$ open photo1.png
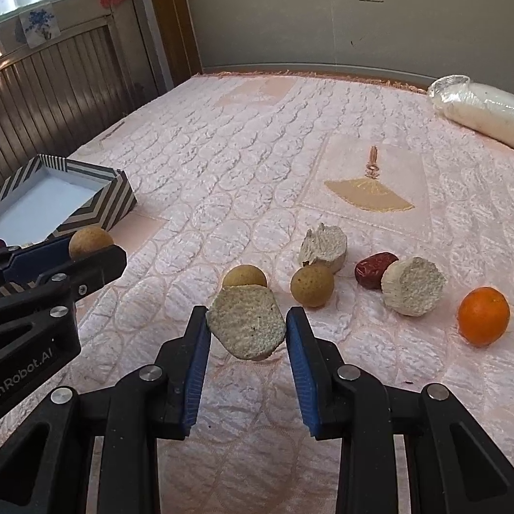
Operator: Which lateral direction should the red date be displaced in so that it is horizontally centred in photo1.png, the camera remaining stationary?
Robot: left
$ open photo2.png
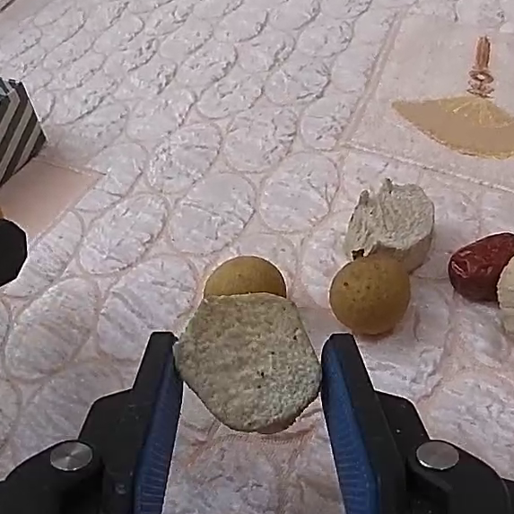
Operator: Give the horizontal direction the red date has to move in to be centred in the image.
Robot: left
